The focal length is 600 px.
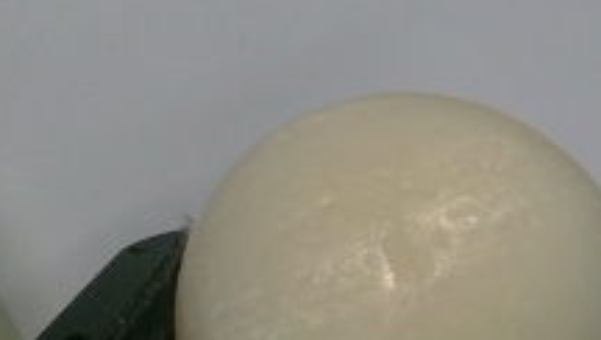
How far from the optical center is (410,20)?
0.799 feet

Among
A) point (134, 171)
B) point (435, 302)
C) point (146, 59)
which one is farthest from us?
point (146, 59)

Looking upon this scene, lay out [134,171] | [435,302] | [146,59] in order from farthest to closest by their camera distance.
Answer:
[146,59] → [134,171] → [435,302]

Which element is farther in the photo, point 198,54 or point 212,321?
point 198,54

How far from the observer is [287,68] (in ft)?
0.765

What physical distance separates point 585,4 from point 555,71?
40 mm

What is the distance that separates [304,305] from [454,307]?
0.018m

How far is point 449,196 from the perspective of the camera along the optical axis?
0.240 ft

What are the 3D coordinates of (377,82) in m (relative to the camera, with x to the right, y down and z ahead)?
(0.029, -0.032, 0.227)

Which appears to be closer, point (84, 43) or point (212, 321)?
point (212, 321)

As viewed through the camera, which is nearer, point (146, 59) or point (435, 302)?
point (435, 302)

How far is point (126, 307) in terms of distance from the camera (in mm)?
73

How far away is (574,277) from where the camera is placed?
0.070 meters

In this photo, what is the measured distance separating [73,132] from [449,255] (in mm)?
182

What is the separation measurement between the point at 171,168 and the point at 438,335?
157 mm

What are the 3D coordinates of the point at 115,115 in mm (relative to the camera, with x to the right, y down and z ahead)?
(-67, -19, 225)

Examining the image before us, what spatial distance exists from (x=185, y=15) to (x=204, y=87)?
0.040 meters

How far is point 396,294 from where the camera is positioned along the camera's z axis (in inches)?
2.70

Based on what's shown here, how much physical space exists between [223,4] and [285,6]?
2.5 centimetres

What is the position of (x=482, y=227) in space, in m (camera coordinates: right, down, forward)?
(0.022, 0.007, 0.071)

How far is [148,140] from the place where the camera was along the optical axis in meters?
0.218

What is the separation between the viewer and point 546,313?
0.068m

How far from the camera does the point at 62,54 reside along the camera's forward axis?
9.58 inches
